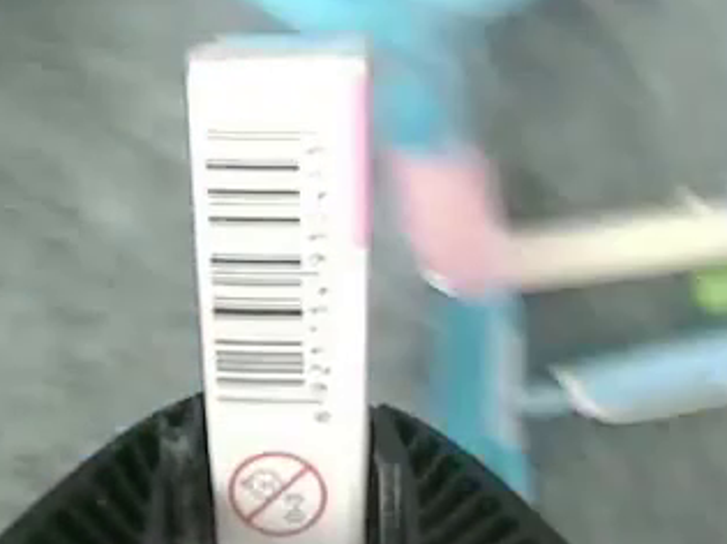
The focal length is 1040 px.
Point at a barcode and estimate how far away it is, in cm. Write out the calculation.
Location: (252, 167)
Opposite edges: (209, 269), (308, 265)
Span in the image = sqrt((308 - 209)**2 + (269 - 265)**2) = 99 px
True span ~ 1.1 cm
Distance from the camera = focal length * true span / span in the image = 1040 * 1.1 / 99 = 11.6 cm
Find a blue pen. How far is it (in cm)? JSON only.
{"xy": [668, 379], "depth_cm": 24.4}
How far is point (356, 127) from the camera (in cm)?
10.6
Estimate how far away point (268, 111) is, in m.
0.105
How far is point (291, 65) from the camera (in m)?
0.104
